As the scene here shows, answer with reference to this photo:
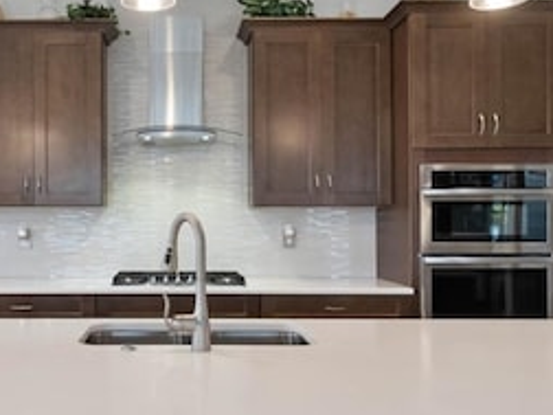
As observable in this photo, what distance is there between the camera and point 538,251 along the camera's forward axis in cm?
367

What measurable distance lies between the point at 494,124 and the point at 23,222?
2700mm

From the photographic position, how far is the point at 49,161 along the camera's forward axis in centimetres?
360

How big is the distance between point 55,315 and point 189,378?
2.17 m

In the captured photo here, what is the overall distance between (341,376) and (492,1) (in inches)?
57.6

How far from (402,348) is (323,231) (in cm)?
237

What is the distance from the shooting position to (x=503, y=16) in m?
3.67

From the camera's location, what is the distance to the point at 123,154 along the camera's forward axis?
3994mm

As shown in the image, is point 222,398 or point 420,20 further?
point 420,20

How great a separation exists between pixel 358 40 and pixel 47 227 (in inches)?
83.4

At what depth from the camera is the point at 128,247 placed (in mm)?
3980

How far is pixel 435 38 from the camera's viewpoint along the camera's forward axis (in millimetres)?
3638

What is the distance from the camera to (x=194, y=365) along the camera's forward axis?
1.52 metres

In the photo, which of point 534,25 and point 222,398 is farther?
point 534,25

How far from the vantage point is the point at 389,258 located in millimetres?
4008

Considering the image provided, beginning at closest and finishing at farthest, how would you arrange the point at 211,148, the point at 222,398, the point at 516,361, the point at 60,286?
the point at 222,398, the point at 516,361, the point at 60,286, the point at 211,148

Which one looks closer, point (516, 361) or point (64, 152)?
point (516, 361)

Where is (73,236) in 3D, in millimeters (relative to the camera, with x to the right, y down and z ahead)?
(-1250, 175, 3928)

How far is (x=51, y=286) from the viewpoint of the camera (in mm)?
3441

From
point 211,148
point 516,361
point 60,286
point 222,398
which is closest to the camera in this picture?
point 222,398

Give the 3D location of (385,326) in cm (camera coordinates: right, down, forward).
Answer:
(33, 37, 217)

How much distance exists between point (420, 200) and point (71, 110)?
1945 millimetres

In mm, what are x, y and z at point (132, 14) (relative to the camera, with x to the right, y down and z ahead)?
(-888, -1176, 3978)
